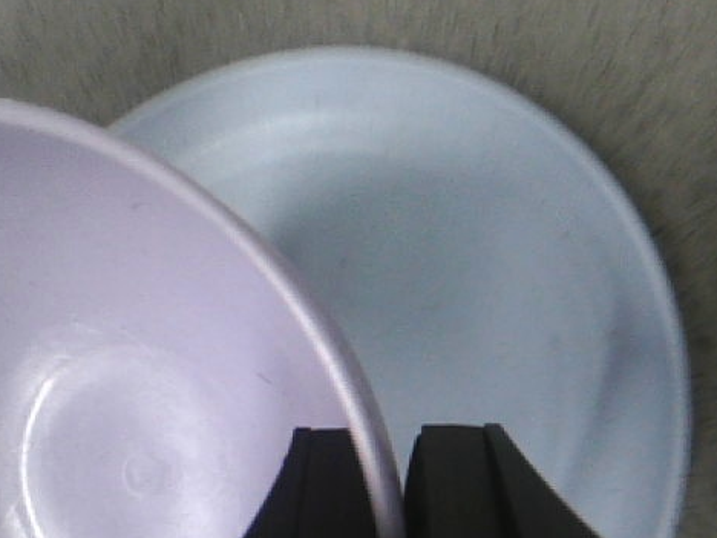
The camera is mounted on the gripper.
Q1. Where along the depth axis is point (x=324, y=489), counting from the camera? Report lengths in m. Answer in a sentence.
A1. Point (x=324, y=489) lies at roughly 0.097 m from the camera.

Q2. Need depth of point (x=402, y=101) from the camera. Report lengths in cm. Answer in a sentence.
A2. The camera is separated from point (x=402, y=101) by 24.4 cm.

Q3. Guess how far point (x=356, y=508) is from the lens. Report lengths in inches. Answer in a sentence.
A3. The camera sees point (x=356, y=508) at a depth of 3.7 in.

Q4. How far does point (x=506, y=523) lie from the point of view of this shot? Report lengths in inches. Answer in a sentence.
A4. From the lens, point (x=506, y=523) is about 3.6 in away.

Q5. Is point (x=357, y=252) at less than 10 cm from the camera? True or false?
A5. False

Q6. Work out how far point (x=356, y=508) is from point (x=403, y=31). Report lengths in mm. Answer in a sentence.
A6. The Euclidean distance from point (x=356, y=508) to point (x=403, y=31) measures 229 mm.

